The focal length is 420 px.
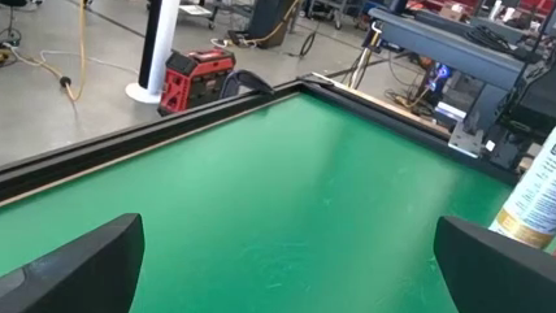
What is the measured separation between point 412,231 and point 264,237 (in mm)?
183

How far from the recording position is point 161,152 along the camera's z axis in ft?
1.506

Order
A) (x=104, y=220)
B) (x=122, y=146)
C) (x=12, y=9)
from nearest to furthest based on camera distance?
(x=104, y=220) < (x=122, y=146) < (x=12, y=9)

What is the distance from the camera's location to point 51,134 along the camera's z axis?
1.896 m

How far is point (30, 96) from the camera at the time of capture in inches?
84.21

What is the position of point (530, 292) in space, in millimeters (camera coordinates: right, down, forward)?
(46, 25, 79)

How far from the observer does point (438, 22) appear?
118.3 centimetres

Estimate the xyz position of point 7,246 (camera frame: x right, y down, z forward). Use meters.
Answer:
(-0.194, 0.064, 0.287)

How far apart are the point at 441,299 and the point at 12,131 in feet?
6.473

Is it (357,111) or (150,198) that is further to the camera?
(357,111)

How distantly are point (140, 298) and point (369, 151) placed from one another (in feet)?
1.431

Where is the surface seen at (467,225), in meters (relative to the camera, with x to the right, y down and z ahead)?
(0.044, 0.016, 0.101)

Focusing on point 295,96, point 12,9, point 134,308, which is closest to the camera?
point 134,308

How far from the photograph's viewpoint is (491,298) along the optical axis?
0.089 meters

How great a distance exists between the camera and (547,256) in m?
0.084

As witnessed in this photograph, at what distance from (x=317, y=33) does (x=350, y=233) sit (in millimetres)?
4883

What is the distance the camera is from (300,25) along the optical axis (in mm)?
5177

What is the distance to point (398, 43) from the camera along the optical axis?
1124 millimetres

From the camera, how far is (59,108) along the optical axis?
2.120m

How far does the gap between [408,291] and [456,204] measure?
23.0 cm

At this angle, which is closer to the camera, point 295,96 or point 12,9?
point 295,96

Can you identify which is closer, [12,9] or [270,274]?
[270,274]

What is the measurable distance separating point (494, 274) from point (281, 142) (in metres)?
0.492
